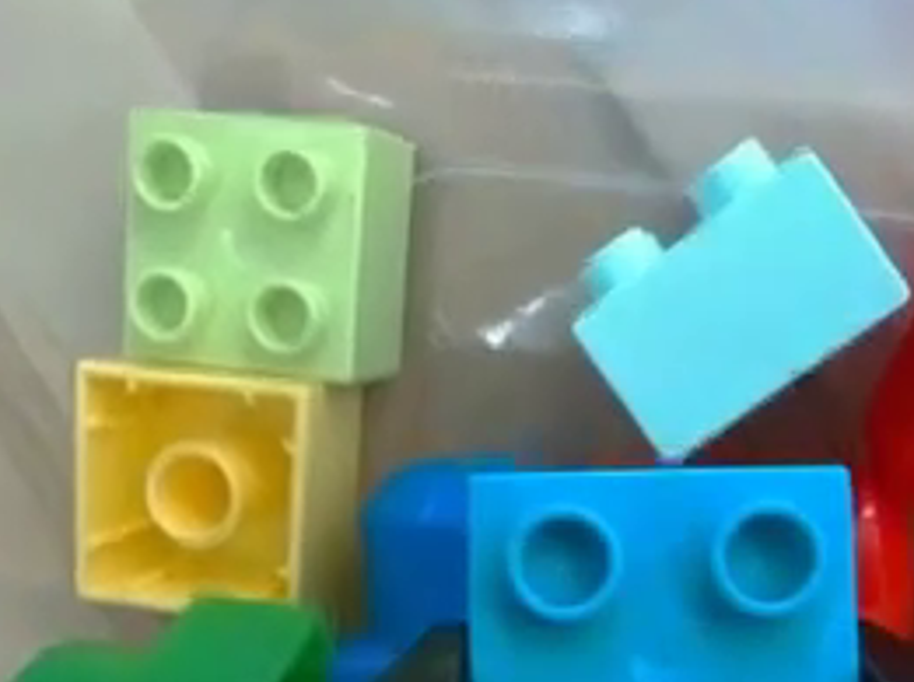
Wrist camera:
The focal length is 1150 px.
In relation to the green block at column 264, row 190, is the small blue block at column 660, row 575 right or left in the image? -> Right
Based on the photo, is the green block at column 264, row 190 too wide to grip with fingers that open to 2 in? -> Nope
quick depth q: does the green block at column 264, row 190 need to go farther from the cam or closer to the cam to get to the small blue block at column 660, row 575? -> Closer
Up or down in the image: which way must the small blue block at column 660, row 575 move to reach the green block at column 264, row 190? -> Up
